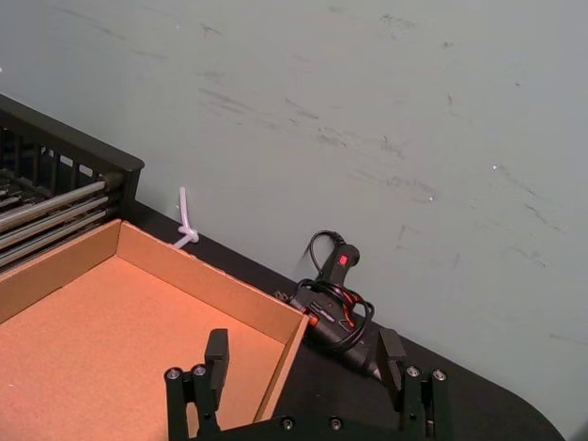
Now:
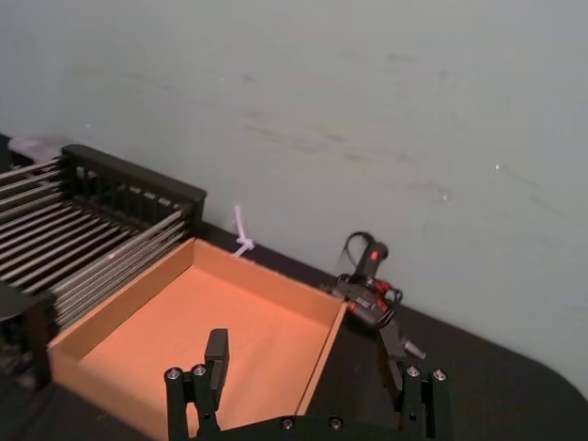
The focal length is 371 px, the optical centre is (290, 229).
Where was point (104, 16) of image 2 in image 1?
out of view
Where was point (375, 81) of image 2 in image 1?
[365, 51]
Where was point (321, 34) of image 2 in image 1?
out of view
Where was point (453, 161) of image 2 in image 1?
[444, 156]
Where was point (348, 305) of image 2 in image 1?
[309, 317]
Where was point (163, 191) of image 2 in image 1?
[85, 155]
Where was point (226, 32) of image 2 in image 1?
out of view
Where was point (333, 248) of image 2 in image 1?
[294, 249]
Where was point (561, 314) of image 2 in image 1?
[540, 341]
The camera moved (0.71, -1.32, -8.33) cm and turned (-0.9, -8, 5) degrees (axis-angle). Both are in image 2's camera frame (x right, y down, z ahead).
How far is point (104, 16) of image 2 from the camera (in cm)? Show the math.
Same point in image 1: out of view, so can't triangulate
Depth ≈ 51.9 cm
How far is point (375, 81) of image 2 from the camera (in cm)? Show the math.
Same point in image 1: (365, 51)
Lens distortion: small
Corrected for the turn = (365, 51) rotated by (0.9, 8, -5) degrees = (405, 29)
Shift in y = 29 - 81 = -52 px
Pixels from centre = 29 - 229 = -200 px
Depth = (focal length · move down - pixels from centre · move ahead) / shift = (371 · (-1.32) - (-200) · (-8.33)) / (-52) = (-489.72 - 1666) / (-52) = -2155.72 / (-52) = 41.5 cm
